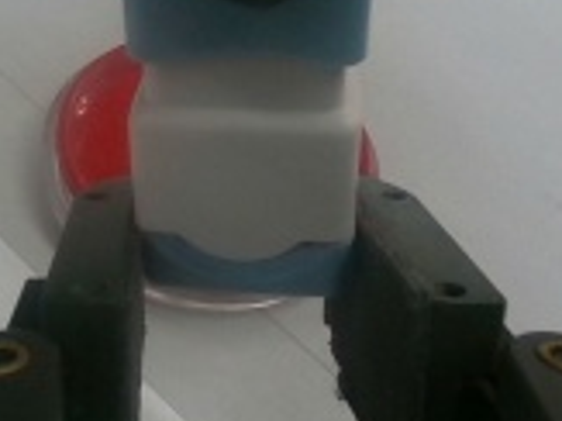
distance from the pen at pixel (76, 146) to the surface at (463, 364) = pen not found
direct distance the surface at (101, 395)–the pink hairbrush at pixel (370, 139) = not in frame
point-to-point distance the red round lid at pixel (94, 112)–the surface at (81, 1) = 2.5 inches
